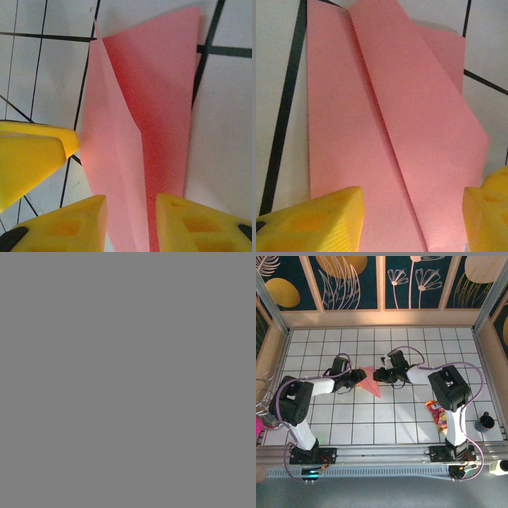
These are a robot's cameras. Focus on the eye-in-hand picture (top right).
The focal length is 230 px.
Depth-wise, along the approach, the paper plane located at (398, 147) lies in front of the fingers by 3.3 centimetres.
